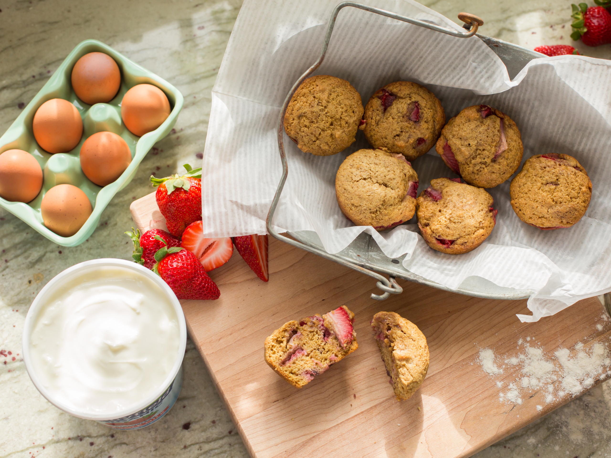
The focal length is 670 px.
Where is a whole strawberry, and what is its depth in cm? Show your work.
Location: (179, 199)
Edges: (176, 236), (185, 163)
Span in the image = sqrt((185 - 176)^2 + (236 - 163)^2) = 74 px
True span ≈ 5.7 cm
Depth = focal length * true span / span in the image = 670 * 5.7 / 74 = 51.6 cm
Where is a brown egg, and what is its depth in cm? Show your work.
Location: (104, 157)
Edges: (94, 182), (114, 133)
Span in the image = sqrt((114 - 94)^2 + (182 - 133)^2) = 53 px
True span ≈ 4.5 cm
Depth = focal length * true span / span in the image = 670 * 4.5 / 53 = 56.9 cm
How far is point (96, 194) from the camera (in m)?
0.60
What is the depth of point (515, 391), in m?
0.53
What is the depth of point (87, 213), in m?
0.58
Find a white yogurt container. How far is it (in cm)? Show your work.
Location: (106, 343)
Edges: (63, 271), (154, 421)
Span in the image = sqrt((154 - 63)^2 + (421 - 271)^2) = 175 px
True span ≈ 12.7 cm
Depth = focal length * true span / span in the image = 670 * 12.7 / 175 = 48.6 cm
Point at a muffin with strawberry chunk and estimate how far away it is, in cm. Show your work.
Location: (310, 346)
Edges: (270, 366), (353, 320)
Span in the image = sqrt((353 - 270)^2 + (366 - 320)^2) = 95 px
True span ≈ 7.3 cm
Depth = focal length * true span / span in the image = 670 * 7.3 / 95 = 51.5 cm
